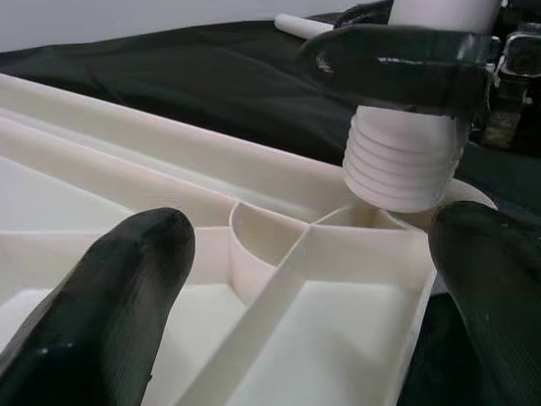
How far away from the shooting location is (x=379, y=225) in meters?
0.184

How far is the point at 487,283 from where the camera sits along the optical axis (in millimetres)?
77

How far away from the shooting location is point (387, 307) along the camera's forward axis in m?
0.163

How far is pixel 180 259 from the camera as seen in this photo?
0.309 ft

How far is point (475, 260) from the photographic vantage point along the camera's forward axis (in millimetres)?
81

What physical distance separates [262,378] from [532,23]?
13.9cm

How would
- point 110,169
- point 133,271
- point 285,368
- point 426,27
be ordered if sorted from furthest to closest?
point 110,169
point 285,368
point 426,27
point 133,271

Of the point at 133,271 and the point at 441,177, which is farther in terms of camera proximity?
the point at 441,177

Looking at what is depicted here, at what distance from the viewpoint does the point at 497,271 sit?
7.4 centimetres

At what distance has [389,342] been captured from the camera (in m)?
0.149

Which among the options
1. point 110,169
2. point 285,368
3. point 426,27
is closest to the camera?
point 426,27

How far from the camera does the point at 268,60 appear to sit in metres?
0.460

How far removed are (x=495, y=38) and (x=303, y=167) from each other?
11.2 cm

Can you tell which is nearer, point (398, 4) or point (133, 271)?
point (133, 271)

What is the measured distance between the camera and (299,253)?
0.546 ft

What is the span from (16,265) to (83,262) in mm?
129

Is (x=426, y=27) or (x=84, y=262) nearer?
(x=84, y=262)

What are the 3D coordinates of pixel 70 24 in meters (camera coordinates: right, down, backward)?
(-0.242, -0.217, -0.478)

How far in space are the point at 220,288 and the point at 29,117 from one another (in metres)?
0.218

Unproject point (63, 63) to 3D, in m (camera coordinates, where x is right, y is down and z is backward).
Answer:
(-0.218, -0.148, -0.419)

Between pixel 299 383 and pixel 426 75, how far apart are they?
0.107 metres

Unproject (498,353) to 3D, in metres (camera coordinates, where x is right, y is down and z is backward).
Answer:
(0.042, 0.028, -0.073)
